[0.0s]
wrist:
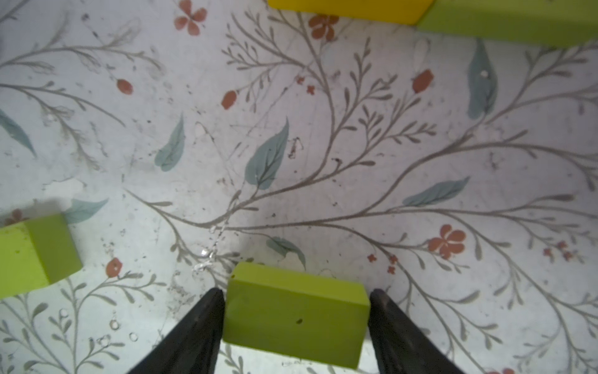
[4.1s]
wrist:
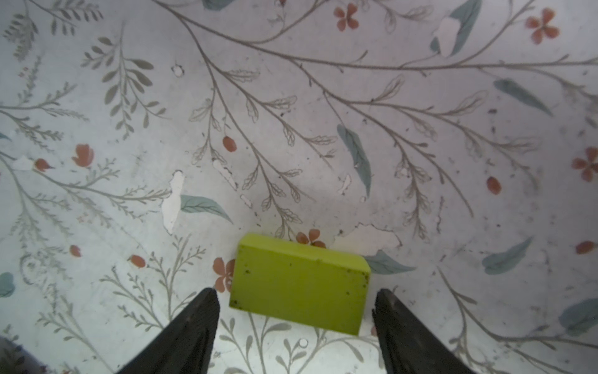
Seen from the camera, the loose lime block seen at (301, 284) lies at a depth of 0.09 metres.
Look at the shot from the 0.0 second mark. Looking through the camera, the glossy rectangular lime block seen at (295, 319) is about 0.08 metres away.
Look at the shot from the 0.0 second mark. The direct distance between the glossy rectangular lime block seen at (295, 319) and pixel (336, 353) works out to 0.02 metres.
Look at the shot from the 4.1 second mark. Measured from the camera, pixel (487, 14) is 0.10 metres away.
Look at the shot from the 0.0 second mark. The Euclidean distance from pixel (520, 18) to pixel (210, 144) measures 0.12 metres.
